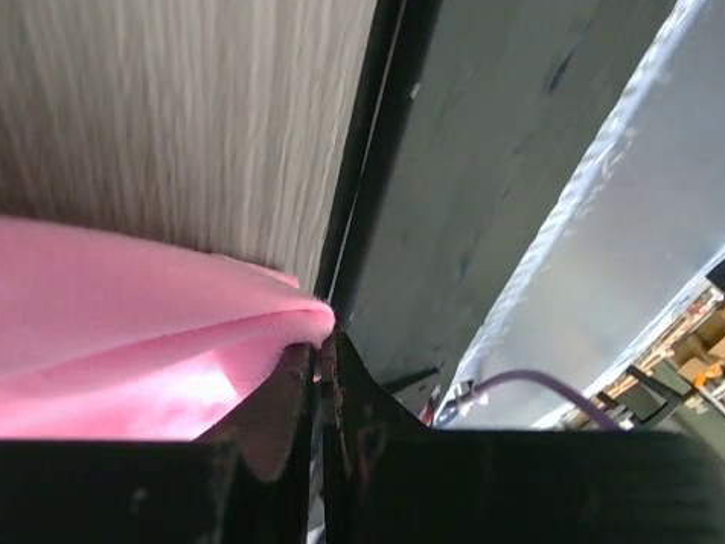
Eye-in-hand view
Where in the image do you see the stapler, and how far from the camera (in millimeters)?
I don't see any stapler in this image.
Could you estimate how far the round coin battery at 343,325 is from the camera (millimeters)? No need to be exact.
I can't see the round coin battery here.
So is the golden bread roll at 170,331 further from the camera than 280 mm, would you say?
I can't tell, because I don't see any golden bread roll.
